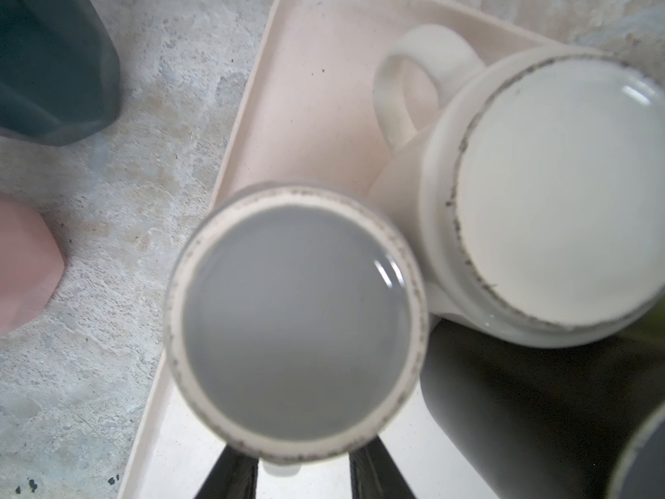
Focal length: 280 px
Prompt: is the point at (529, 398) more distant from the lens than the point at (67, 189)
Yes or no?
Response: no

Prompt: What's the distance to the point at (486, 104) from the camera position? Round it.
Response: 8 cm

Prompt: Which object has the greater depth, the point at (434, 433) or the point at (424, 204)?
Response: the point at (434, 433)

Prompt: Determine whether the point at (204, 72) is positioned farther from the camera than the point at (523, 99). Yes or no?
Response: yes

